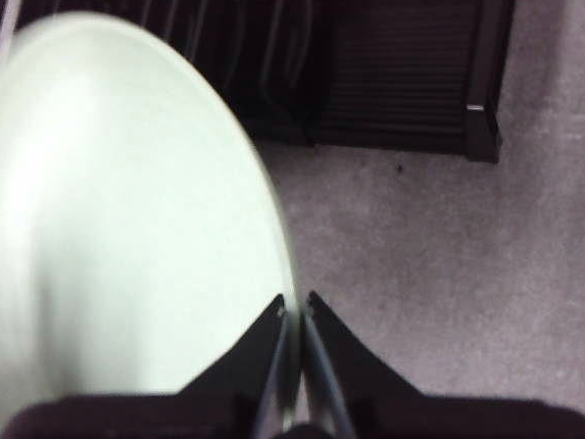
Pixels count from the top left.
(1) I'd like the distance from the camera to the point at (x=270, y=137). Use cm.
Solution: 32.0 cm.
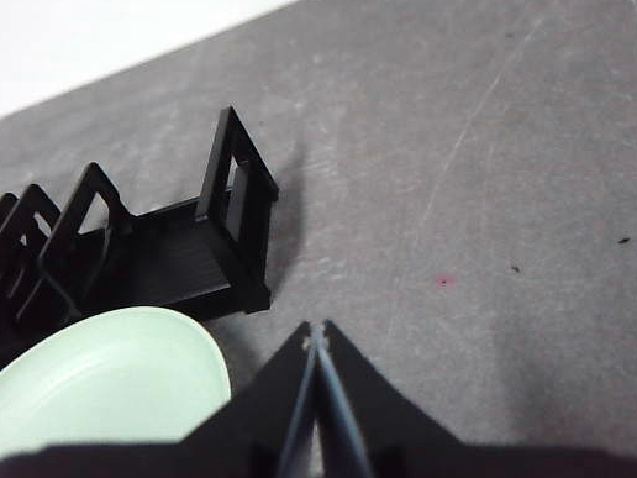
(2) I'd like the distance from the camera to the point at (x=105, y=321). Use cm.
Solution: 33.8 cm.
